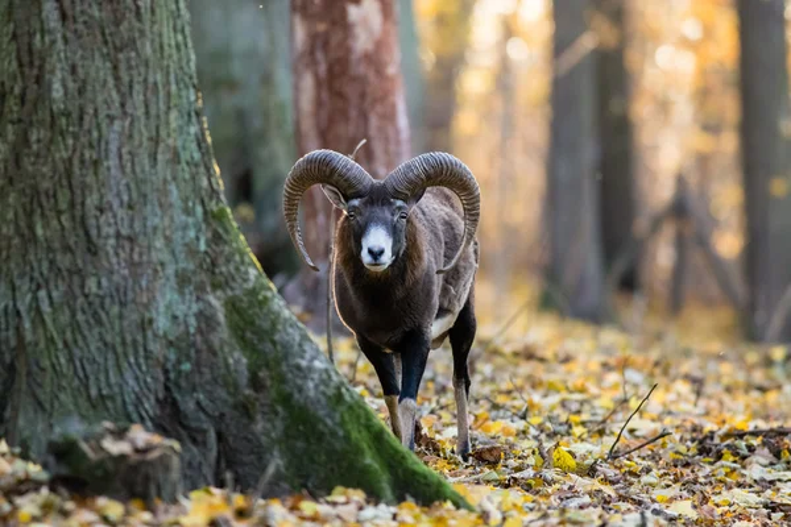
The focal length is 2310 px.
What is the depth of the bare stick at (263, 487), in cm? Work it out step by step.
Edge pixels: (277, 458), (250, 512)
Physical size ≈ 30.1 cm
Size in the image = √((277 − 250)² + (512 − 458)²) = 60 px
Depth = focal length × physical size / size in the image = 2310 × 30.1 / 60 = 1158.8 cm
